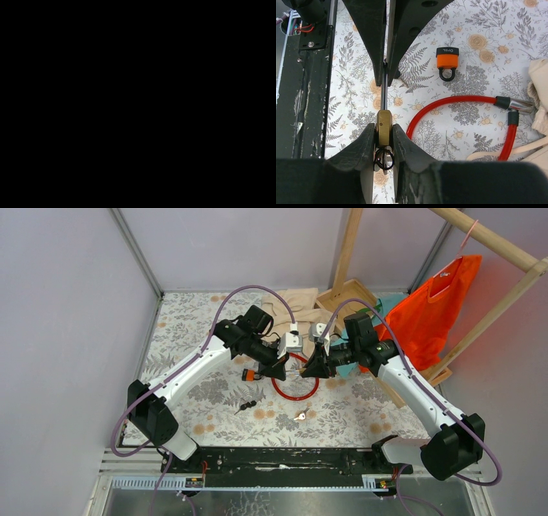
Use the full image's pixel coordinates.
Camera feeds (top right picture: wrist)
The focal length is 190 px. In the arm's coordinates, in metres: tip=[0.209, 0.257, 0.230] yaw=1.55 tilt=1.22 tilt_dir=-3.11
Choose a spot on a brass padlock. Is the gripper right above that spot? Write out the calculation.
Brass padlock: at (385, 127)
Going straight down, the gripper lands at: (383, 128)
Offset right in the image ≈ 0.004 m
Offset up in the image ≈ -0.004 m
Image right, in the arm's axes = (cos(yaw), sin(yaw)) = (cos(1.55), sin(1.55)) = (0.021, 1.000)
Image up, in the arm's axes = (-sin(yaw), cos(yaw)) = (-1.000, 0.021)
Move = offset right × image right + offset up × image up = 0.004 × (0.021, 1.000) + (-0.004) × (-1.000, 0.021) = (0.004, 0.004) m
New position = tip + move = (0.209, 0.257) + (0.004, 0.004) = (0.213, 0.261) m
Distance to move = √(0.004² + 0.004²) = 0.006 m
Lined up (within 0.02 m)? 0.006 < 0.02, so yes
